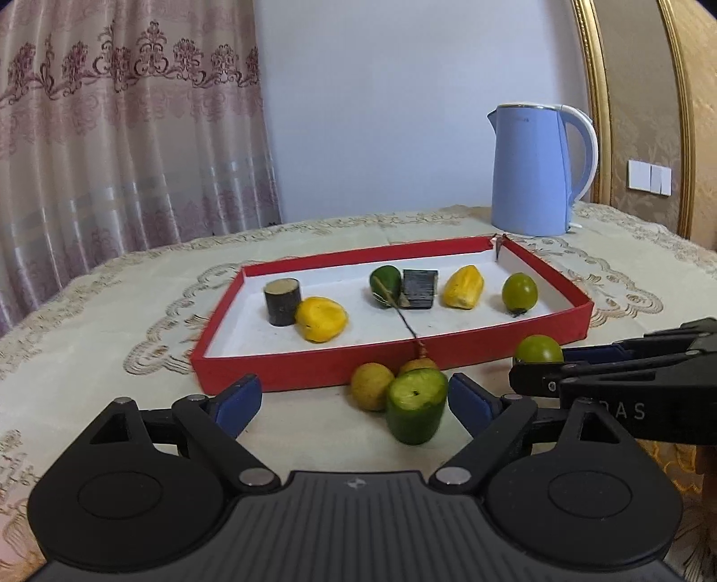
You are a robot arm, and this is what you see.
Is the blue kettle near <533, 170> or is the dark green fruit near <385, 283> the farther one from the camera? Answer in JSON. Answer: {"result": "blue kettle"}
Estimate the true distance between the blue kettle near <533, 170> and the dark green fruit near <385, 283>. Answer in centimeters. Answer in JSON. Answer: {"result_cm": 37.2}
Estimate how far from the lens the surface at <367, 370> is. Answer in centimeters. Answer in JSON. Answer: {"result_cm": 20.5}
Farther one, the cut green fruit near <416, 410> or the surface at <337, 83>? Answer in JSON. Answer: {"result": "surface at <337, 83>"}
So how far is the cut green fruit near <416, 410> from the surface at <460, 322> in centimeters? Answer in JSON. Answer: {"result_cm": 14.4}
